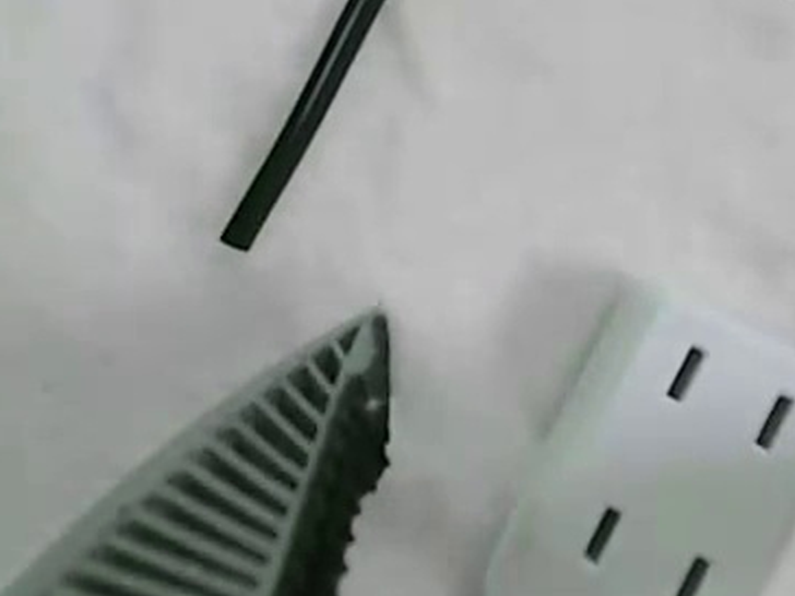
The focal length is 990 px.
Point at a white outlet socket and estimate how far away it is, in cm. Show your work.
Location: (693, 439)
Edges: (544, 445), (776, 558)
Size in the image = sqrt((776 - 544)^2 + (558 - 445)^2) = 258 px
Physical size: about 3.4 cm
Depth = focal length * physical size / size in the image = 990 * 3.4 / 258 = 13.0 cm
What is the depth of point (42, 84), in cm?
13.3
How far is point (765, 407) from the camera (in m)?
0.131
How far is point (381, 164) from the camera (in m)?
0.132
